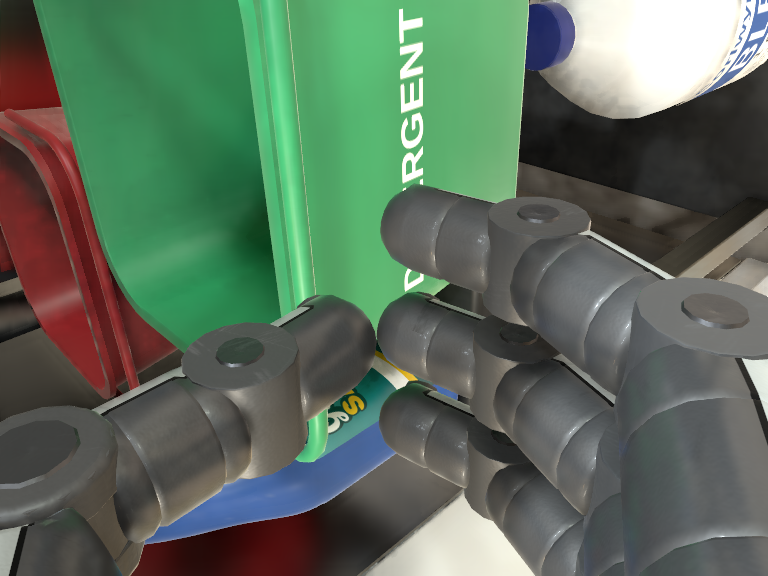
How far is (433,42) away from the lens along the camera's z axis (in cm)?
20.9

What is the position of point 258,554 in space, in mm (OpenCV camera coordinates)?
(-83, 176, 431)

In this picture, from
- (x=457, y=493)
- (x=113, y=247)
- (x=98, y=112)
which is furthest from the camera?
(x=457, y=493)

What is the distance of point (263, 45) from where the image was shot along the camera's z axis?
157 mm

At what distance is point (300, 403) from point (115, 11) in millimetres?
229

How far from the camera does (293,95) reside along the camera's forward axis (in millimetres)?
150

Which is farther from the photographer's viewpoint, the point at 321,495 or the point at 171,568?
the point at 171,568

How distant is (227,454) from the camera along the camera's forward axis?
0.101 metres

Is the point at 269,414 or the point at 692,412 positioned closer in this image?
the point at 692,412

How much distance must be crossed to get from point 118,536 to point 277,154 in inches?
3.71

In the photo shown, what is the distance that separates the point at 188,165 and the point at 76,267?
100 mm

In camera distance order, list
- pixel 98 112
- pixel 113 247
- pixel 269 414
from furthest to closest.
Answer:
pixel 113 247
pixel 98 112
pixel 269 414

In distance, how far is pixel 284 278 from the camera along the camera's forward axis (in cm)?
18.9

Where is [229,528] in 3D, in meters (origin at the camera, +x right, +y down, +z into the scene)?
(-0.107, 0.166, 0.450)

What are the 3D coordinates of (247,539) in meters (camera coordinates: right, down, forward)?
(-0.092, 0.170, 0.442)

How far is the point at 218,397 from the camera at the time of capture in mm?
101

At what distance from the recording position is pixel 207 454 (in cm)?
9.8

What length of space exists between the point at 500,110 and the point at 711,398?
20.5cm

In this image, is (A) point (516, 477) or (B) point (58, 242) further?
(B) point (58, 242)

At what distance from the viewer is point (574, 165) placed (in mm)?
799

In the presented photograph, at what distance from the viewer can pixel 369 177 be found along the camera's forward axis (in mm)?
206

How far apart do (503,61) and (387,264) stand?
8.9 cm
